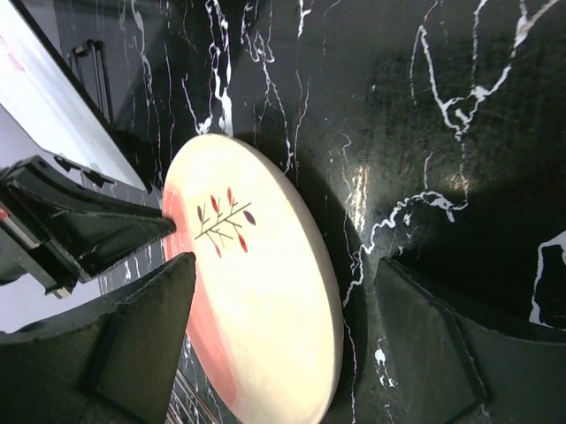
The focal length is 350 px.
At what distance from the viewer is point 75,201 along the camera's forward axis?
0.267 m

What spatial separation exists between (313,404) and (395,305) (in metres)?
0.108

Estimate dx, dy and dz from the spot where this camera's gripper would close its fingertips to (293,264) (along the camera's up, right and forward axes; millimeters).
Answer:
(-7, 5, 40)

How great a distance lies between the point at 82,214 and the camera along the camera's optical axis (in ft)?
0.868

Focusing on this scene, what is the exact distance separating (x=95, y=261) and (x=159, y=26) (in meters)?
0.200

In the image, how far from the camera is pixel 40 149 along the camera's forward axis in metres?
0.643

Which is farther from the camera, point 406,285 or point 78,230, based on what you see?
point 78,230

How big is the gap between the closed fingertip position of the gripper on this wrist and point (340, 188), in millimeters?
44

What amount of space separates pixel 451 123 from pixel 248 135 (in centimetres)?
12.3

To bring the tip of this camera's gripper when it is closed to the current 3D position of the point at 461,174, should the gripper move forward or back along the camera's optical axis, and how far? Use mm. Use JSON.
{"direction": "back", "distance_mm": 30}

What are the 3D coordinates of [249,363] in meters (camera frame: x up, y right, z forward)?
(-0.107, -0.026, 0.249)

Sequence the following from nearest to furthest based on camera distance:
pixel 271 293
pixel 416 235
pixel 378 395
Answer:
pixel 416 235 < pixel 378 395 < pixel 271 293

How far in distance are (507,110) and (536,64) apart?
0.045 ft

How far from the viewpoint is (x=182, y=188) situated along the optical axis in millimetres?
275

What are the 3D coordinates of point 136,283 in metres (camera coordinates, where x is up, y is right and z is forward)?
(-0.021, -0.047, 0.107)

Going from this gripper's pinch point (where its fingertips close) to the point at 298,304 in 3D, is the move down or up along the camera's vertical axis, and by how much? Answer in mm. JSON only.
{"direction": "down", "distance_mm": 30}

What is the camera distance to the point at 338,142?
0.517 ft

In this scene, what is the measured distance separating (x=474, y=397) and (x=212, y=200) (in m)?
0.204

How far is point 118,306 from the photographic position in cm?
8.8

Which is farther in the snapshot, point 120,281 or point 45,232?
point 120,281

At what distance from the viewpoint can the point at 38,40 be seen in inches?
9.55

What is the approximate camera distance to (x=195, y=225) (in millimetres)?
275

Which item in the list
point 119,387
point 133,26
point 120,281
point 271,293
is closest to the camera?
point 119,387

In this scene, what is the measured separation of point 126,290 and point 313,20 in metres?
0.136

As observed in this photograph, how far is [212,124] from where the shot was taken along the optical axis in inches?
9.45

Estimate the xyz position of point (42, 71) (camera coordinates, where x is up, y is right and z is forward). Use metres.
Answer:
(0.120, -0.203, 0.285)

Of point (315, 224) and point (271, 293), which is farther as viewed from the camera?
point (271, 293)
